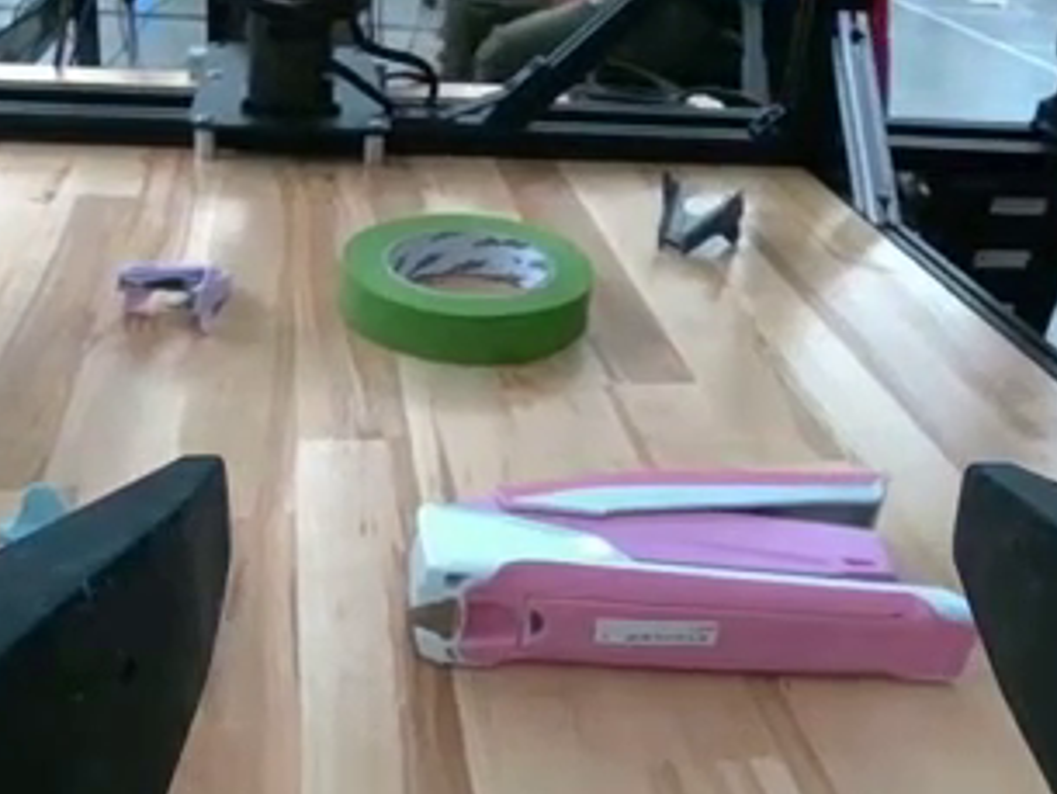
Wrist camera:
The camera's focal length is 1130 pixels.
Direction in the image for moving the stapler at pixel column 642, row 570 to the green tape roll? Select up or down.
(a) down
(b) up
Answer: b
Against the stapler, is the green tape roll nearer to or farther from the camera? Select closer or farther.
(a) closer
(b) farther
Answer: b
